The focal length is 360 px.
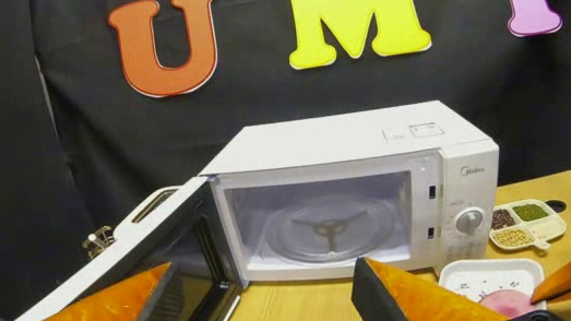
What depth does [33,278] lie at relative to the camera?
753 millimetres

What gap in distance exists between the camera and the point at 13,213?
0.717 meters

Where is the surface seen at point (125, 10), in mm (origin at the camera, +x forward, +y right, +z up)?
(723, -401, 412)

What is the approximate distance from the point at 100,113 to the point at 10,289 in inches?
25.71

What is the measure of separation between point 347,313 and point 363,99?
1.656 feet

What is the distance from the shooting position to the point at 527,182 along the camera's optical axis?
648mm

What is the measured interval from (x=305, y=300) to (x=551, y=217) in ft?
1.502

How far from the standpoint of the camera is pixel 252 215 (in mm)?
577

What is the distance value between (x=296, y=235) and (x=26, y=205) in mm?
726

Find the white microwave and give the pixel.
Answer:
(357, 189)

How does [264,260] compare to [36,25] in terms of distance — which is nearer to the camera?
[264,260]

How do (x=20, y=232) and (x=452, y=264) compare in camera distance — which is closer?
(x=452, y=264)

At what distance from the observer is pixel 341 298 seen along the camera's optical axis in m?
0.475

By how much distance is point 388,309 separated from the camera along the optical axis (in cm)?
10.9

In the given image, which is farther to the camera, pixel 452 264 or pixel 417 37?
pixel 417 37

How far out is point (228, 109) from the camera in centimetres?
77.6

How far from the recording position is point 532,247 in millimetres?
455

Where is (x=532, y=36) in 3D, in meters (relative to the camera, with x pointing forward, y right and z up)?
(0.628, 0.594, 0.308)
